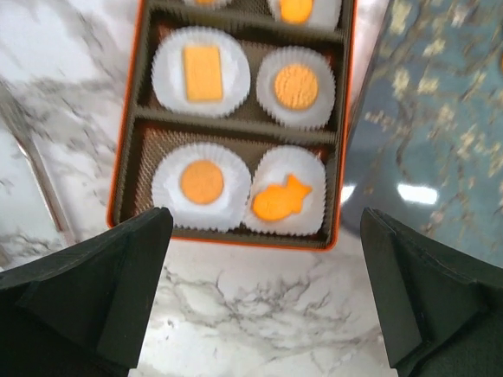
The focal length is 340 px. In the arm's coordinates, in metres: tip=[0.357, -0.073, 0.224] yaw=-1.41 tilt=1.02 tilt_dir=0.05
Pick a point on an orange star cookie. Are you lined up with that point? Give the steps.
Orange star cookie: pixel (297, 0)
Going straight down, the gripper lands at: (239, 217)
Gap right in the image ≈ 0.057 m
Gap up in the image ≈ 0.228 m
Image right, in the arm's axes = (cos(yaw), sin(yaw)) = (cos(-1.41), sin(-1.41)) = (0.160, -0.987)
Image up, in the arm's axes = (-sin(yaw), cos(yaw)) = (0.987, 0.160)
Move = gap right × image right + gap up × image up = 0.057 × (0.160, -0.987) + 0.228 × (0.987, 0.160) = (0.234, -0.020) m
New position = tip + move = (0.357, -0.073) + (0.234, -0.020) = (0.591, -0.093) m
Distance to move = √(0.234² + (-0.020)²) = 0.235 m
Lined up (within 0.02 m)? 0.235 ≥ 0.02, so no
